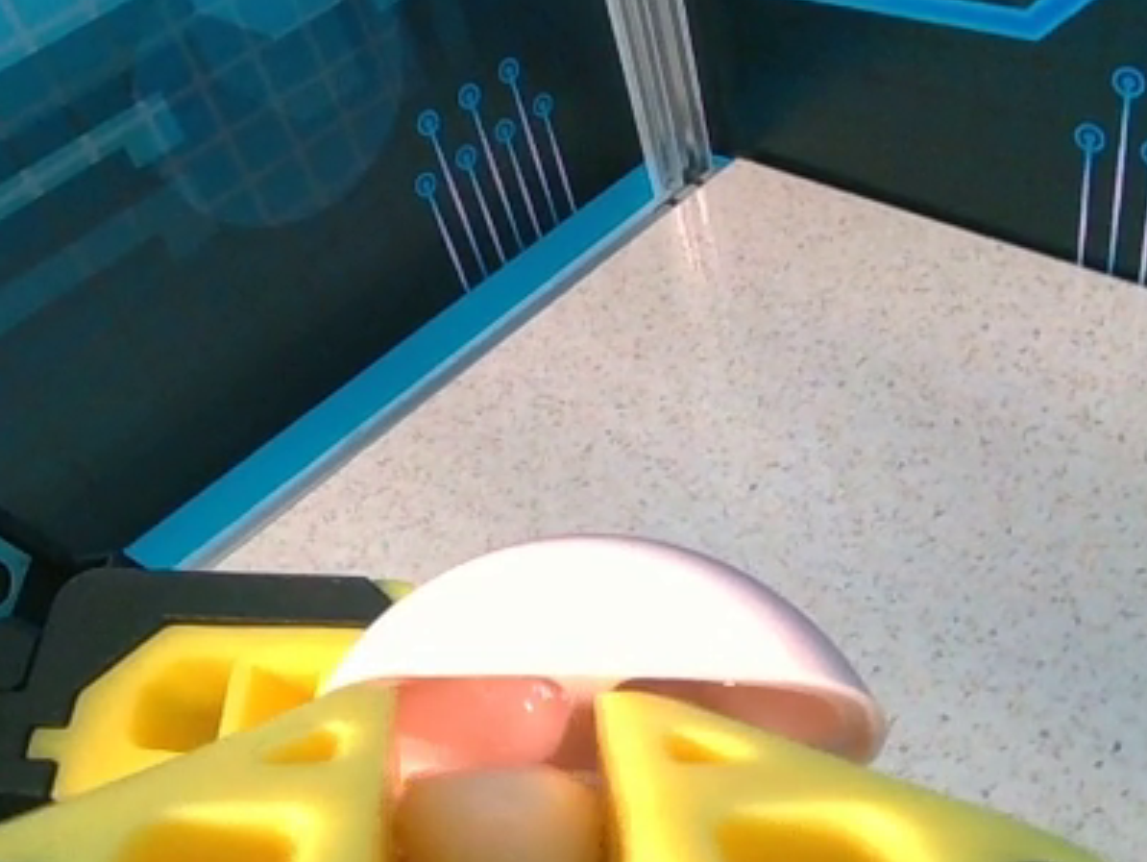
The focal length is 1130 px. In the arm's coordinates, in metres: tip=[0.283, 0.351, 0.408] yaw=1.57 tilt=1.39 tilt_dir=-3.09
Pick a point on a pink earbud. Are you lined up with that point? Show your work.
Pink earbud: pixel (511, 851)
Where the gripper would land if lowered vertically: (502, 748)
Offset right in the image ≈ 0.002 m
Offset up in the image ≈ -0.011 m
Image right, in the arm's axes = (cos(yaw), sin(yaw)) = (cos(1.57), sin(1.57)) = (0.001, 1.000)
Image up, in the arm's axes = (-sin(yaw), cos(yaw)) = (-1.000, 0.001)
Move = offset right × image right + offset up × image up = 0.002 × (0.001, 1.000) + (-0.011) × (-1.000, 0.001) = (0.011, 0.002) m
Target = tip + move = (0.283, 0.351) + (0.011, 0.002) = (0.294, 0.353) m
Distance to move = √(0.011² + 0.002²) = 0.011 m
Lined up (within 0.02 m)? 0.011 < 0.02, so yes
